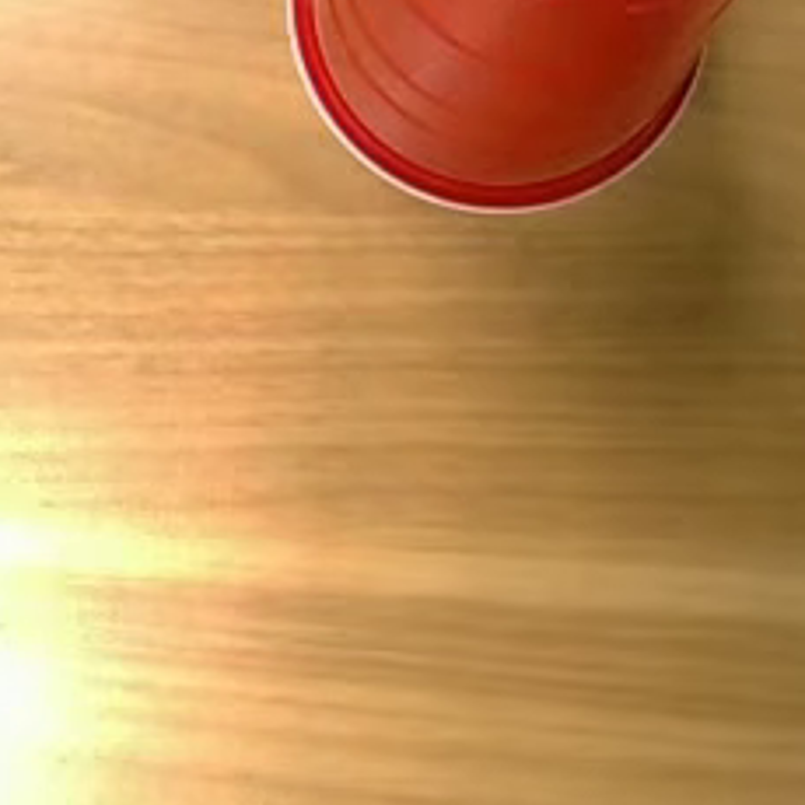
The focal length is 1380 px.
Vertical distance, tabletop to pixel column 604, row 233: 0.0 inches
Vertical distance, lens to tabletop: 12.4 inches
